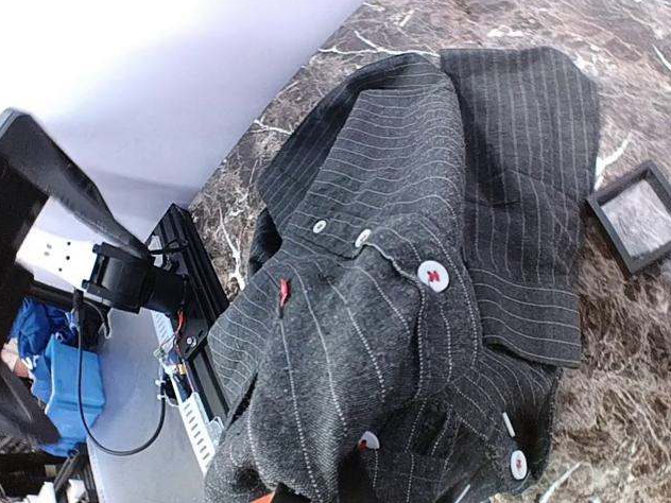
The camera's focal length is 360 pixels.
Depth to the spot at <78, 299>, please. 60.4 cm
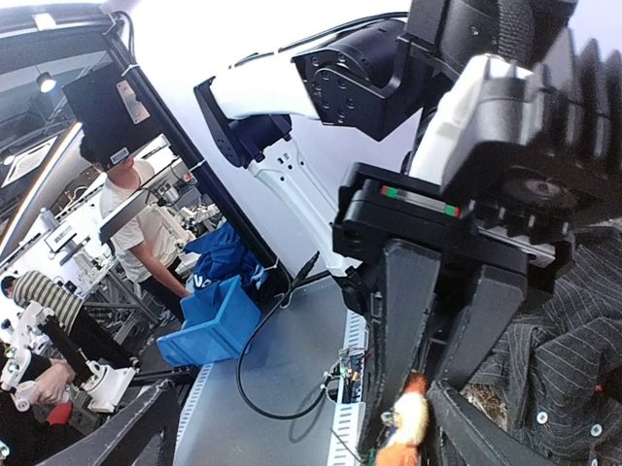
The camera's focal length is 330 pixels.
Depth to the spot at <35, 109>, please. 318.7 cm
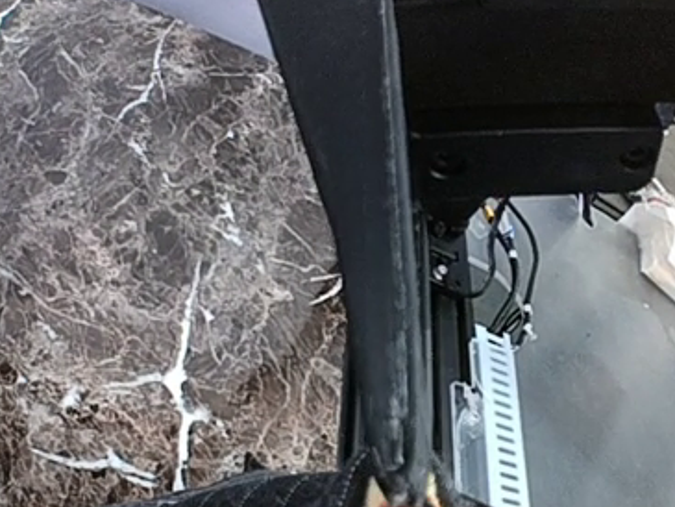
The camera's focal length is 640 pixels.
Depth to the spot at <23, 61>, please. 49.0 cm
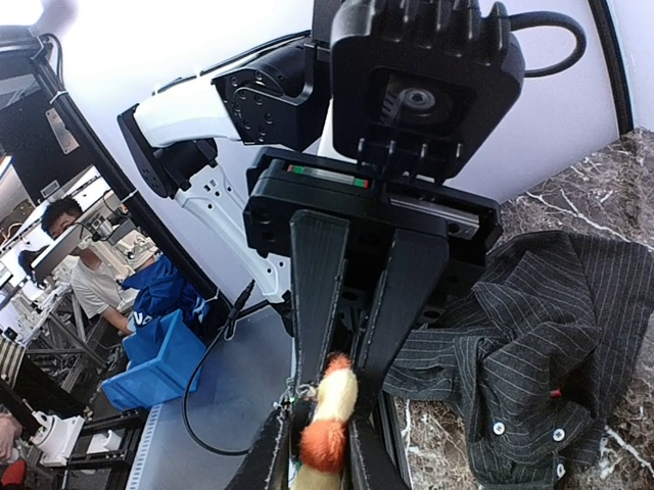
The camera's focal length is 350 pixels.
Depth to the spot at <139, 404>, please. 64.9 cm
